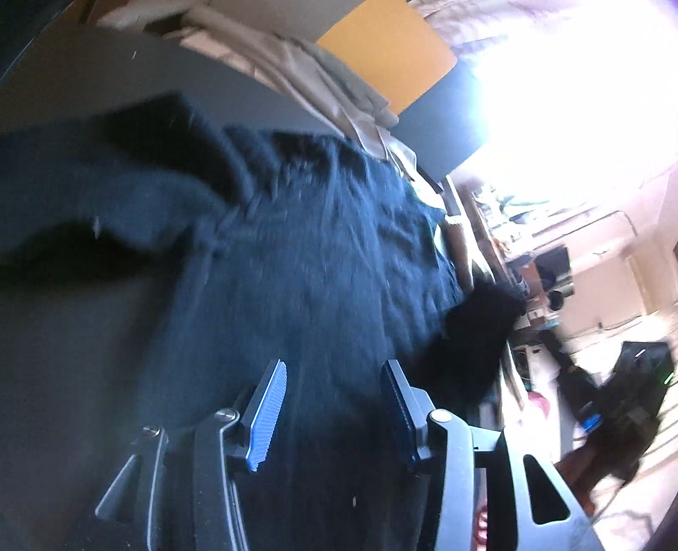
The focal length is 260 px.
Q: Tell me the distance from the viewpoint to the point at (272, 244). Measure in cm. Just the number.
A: 17.1
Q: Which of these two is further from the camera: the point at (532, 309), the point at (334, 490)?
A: point at (532, 309)
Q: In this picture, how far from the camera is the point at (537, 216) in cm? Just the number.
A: 131.5
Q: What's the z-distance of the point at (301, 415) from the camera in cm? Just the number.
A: 13.9
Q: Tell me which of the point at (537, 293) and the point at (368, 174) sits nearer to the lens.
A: point at (368, 174)
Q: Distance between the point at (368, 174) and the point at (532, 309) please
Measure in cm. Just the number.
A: 236.4
